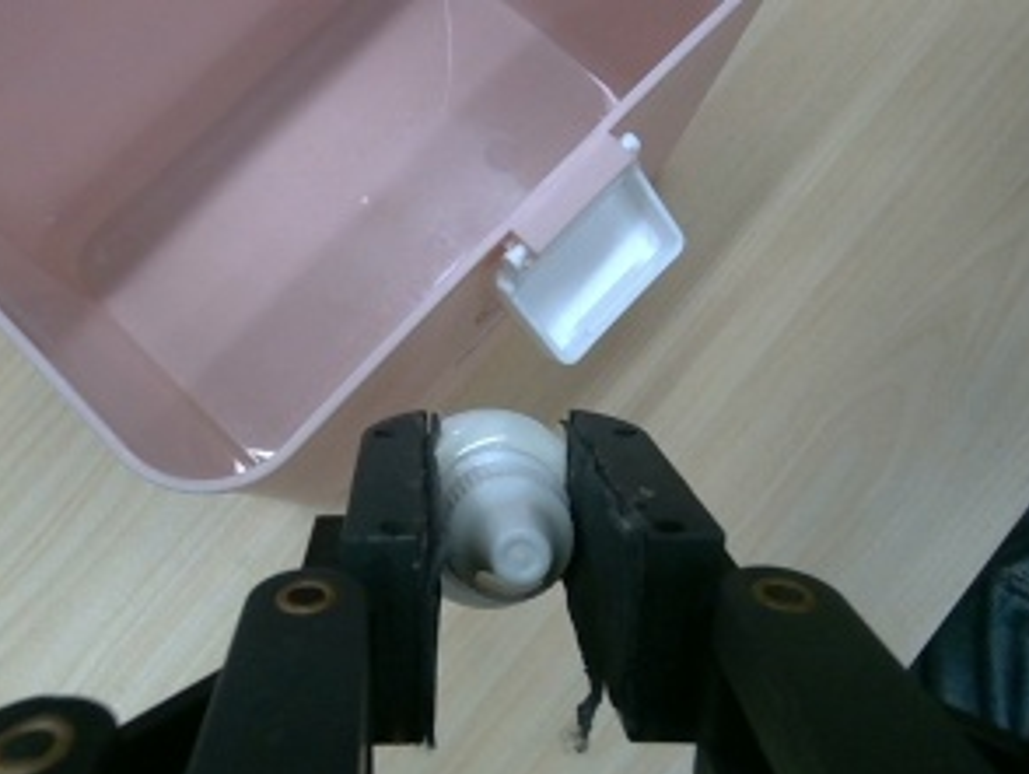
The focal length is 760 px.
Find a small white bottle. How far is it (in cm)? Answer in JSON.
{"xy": [495, 509], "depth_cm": 8.7}
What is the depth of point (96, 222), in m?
0.296
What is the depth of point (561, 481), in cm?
9.5
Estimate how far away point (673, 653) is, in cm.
7.3
